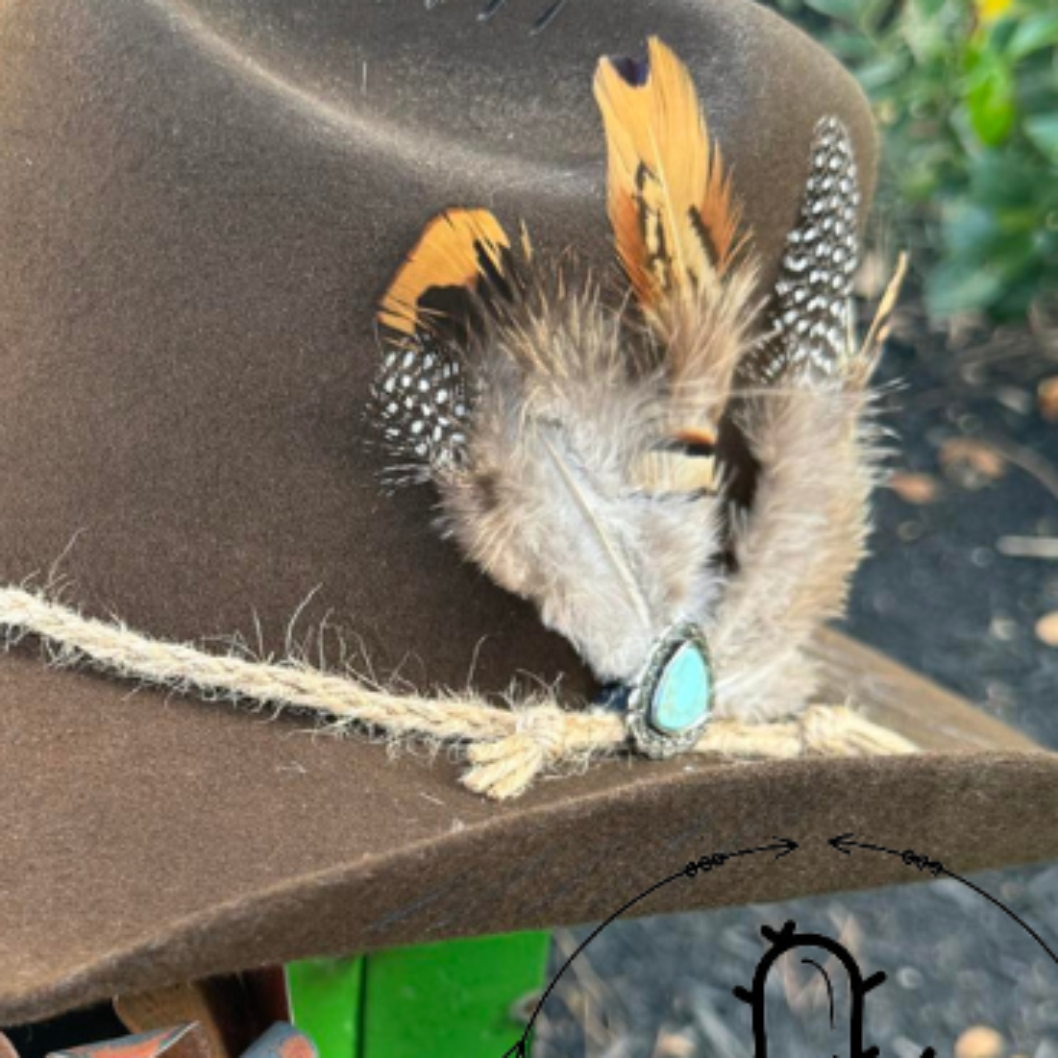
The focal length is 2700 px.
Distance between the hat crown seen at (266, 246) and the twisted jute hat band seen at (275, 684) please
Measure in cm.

6.9 cm

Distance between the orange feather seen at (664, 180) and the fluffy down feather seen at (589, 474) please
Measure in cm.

4.7 cm

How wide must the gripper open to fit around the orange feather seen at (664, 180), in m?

0.019 m

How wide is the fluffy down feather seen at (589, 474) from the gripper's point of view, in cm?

4.4 cm

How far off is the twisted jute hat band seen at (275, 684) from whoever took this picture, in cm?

42.9 cm

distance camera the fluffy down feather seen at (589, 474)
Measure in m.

0.428 m

